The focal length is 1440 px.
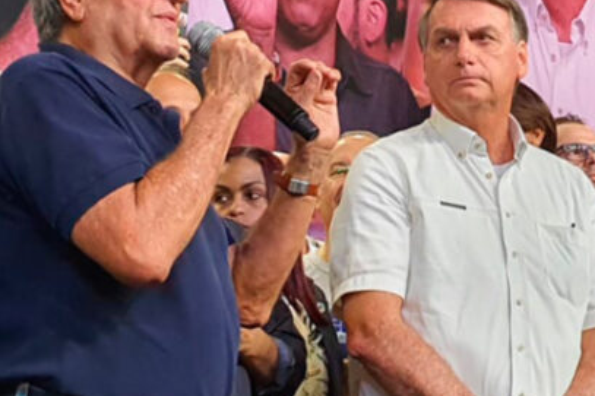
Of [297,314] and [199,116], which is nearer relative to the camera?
[199,116]

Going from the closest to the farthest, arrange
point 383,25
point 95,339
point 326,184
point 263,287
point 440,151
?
point 95,339 → point 263,287 → point 440,151 → point 326,184 → point 383,25

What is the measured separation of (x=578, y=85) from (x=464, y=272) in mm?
3059

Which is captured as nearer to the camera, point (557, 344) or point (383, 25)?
point (557, 344)

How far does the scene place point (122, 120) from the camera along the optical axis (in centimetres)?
198

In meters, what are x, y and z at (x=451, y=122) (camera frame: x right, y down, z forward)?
(0.31, -0.16, 2.93)

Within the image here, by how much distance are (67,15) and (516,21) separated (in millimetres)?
1221

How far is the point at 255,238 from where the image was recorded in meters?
2.39

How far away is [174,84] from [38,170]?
59.6 inches

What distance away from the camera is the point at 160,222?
1.82 meters

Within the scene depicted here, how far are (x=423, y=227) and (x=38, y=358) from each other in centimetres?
113

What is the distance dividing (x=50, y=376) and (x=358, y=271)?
39.8 inches

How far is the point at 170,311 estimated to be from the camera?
1.89 m

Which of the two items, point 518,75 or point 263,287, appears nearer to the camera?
point 263,287

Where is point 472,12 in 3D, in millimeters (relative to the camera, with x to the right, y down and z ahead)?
(367, -388, 3002)

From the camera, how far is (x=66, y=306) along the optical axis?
6.05ft

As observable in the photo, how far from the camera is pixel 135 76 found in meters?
2.13

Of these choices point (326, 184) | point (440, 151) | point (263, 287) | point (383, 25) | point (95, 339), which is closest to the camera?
point (95, 339)

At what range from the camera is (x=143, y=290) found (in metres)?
1.89

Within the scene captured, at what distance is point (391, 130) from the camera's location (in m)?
4.80

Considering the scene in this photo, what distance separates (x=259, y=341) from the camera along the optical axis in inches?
105

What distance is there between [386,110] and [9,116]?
2943 millimetres

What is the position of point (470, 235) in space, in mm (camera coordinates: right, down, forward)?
(337, 74, 2802)
